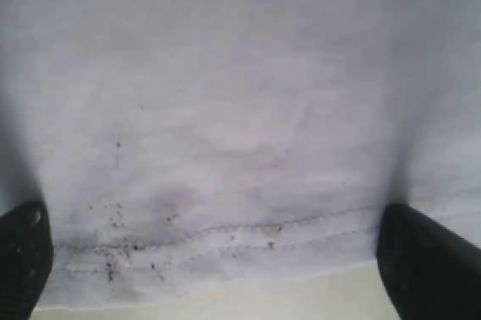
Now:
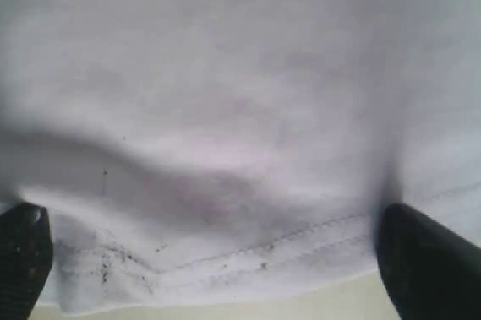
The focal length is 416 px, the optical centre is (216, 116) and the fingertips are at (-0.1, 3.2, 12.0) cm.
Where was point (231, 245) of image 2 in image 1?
[240, 219]
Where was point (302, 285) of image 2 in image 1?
[309, 269]
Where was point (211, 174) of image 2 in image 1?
[226, 152]
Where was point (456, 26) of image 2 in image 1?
out of view
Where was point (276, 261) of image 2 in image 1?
[284, 242]
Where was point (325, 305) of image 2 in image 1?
[330, 289]
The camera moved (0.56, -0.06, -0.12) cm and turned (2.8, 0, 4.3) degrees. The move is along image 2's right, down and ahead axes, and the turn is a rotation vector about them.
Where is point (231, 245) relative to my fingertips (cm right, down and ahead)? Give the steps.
Same point in image 1: (240, 219)
Lens distortion: small
Corrected for the turn = (240, 219) rotated by (-2.8, 0, -4.3) degrees = (249, 239)
Shift in x = 249 - 231 = 18 px
Pixels from centre = 249 - 216 = 33 px
Depth = (focal length * move right - pixels from centre * move ahead) / shift = (416 * 0.56 - 33 * (-0.12)) / 18 = (232.96 - (-3.96)) / 18 = 236.92 / 18 = 13.2 cm
Right of the camera = (x - centre x) * depth / focal length = (231 - 216) * 13.2 / 416 = 0.5 cm
Down from the camera = (y - centre y) * depth / focal length = (245 - 116) * 13.2 / 416 = 4.1 cm
From the fingertips = (right, down, depth) - fingertips = (0.5, 4.1, 13.2) - (-0.1, 3.2, 12.0) = (0.6, 0.9, 1.2) cm
Between the fingers? maybe
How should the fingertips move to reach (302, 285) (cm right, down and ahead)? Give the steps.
Same point in image 1: (309, 269)
Lens distortion: small
Corrected for the turn = (309, 269) rotated by (-2.8, 0, -4.3) degrees = (323, 285)
Shift in x = 323 - 302 = 21 px
Pixels from centre = 323 - 216 = 107 px
Depth = (focal length * move right - pixels from centre * move ahead) / shift = (416 * 0.56 - 107 * (-0.12)) / 21 = (232.96 - (-12.84)) / 21 = 245.8 / 21 = 11.7 cm
Right of the camera = (x - centre x) * depth / focal length = (302 - 216) * 11.7 / 416 = 2.4 cm
Down from the camera = (y - centre y) * depth / focal length = (285 - 116) * 11.7 / 416 = 4.8 cm
From the fingertips = (right, down, depth) - fingertips = (2.4, 4.8, 11.7) - (-0.1, 3.2, 12.0) = (2.5, 1.6, -0.3) cm
Between the fingers? maybe
